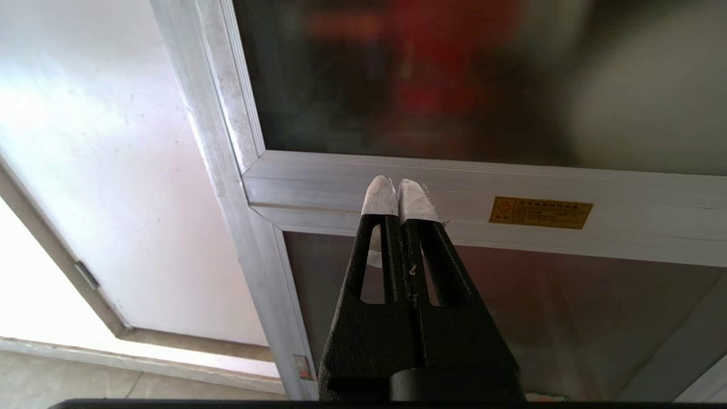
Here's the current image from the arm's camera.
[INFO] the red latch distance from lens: Red latch not found.
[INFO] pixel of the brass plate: [540, 212]
